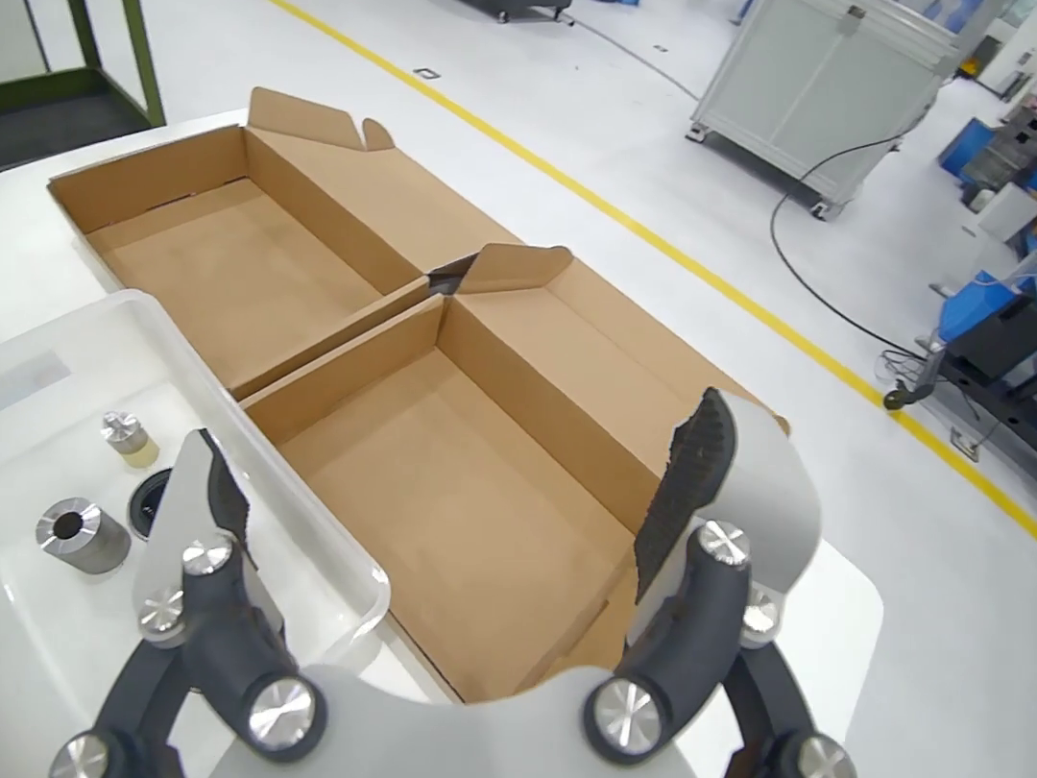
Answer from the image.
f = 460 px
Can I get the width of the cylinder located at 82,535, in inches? Something like 2.3 inches.
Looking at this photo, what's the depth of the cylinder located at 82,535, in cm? Approximately 28.4 centimetres.
